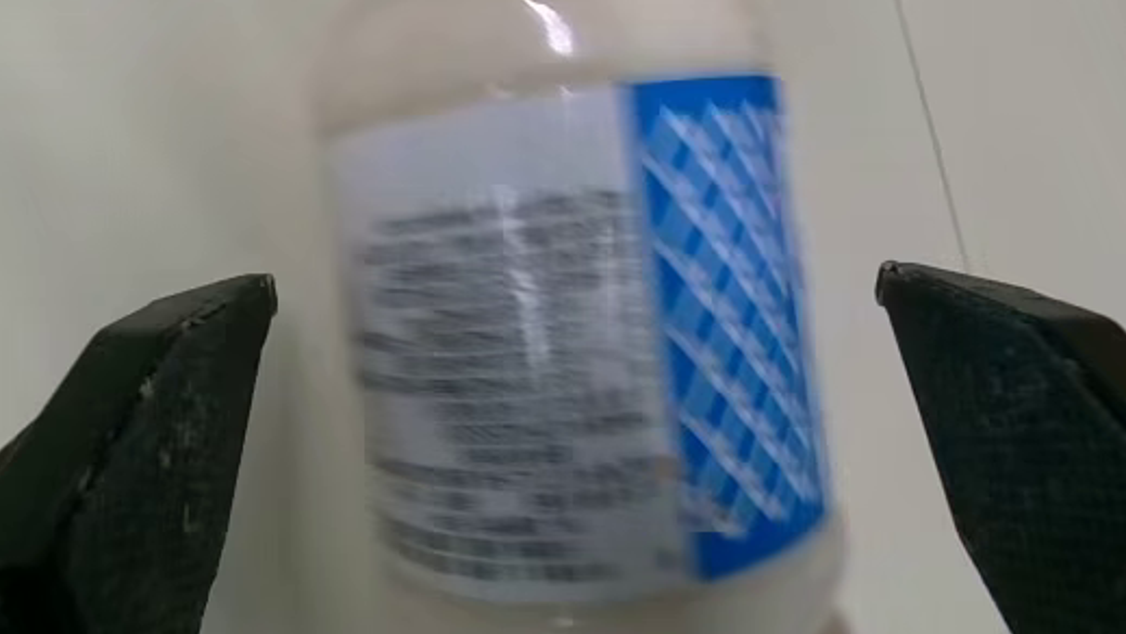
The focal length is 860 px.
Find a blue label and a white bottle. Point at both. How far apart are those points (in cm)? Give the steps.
Blue label: pixel (717, 235), depth ≈ 7.9 cm
White bottle: pixel (554, 131), depth ≈ 7.5 cm
Difference across the image ≈ 1.8 cm
Depth difference = 7.9 − 7.5 = 0.4 cm
Straight-line distance = √(difference across the image² + depth difference²) = √(1.8² + 0.4²) = 1.8 cm
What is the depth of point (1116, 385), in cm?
6.6
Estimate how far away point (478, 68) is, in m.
0.080
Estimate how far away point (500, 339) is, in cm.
7.6
